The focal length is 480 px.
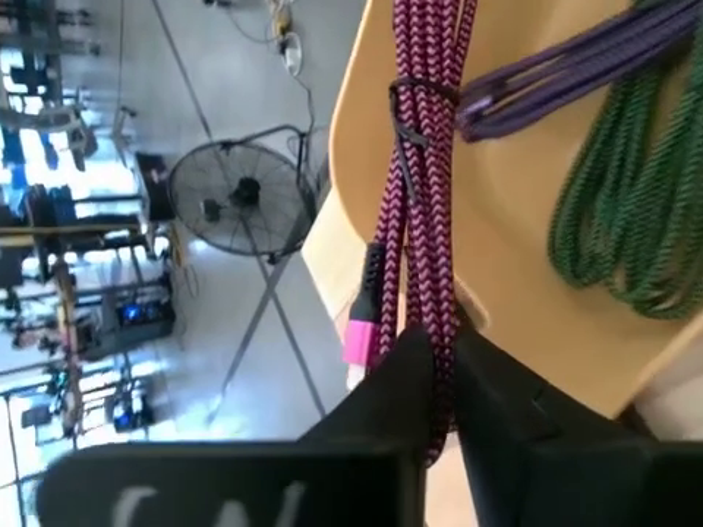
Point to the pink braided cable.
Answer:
(418, 220)

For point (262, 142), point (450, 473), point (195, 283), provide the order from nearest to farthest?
1. point (450, 473)
2. point (262, 142)
3. point (195, 283)

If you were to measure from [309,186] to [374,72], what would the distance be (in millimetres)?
1850

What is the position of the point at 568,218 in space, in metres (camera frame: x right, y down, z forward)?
(0.084, -0.017, 0.175)

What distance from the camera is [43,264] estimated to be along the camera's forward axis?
151.84 inches

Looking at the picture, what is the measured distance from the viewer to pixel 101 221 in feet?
13.164

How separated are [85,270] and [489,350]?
15.422 ft

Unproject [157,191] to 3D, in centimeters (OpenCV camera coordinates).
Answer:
(-144.4, -54.5, 372.4)

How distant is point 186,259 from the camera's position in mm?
3881

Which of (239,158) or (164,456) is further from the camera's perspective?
(239,158)

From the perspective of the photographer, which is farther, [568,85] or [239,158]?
[239,158]

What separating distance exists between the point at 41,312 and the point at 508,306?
4.840m

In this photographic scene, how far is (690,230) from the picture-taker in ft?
0.428

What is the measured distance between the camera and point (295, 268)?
2.354 metres

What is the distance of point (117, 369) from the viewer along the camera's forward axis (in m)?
4.731

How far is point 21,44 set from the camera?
4931 millimetres

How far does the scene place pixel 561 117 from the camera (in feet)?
0.598

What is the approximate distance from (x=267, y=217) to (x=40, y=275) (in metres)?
2.860
